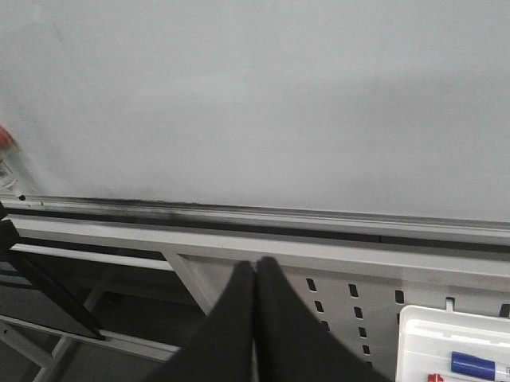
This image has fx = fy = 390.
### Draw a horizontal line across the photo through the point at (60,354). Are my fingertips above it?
yes

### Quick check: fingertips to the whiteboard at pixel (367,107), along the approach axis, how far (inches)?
4.4

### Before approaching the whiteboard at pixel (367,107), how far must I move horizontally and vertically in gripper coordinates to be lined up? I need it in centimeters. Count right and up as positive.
(6.0, 3.5)

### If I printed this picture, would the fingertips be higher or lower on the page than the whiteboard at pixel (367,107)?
lower

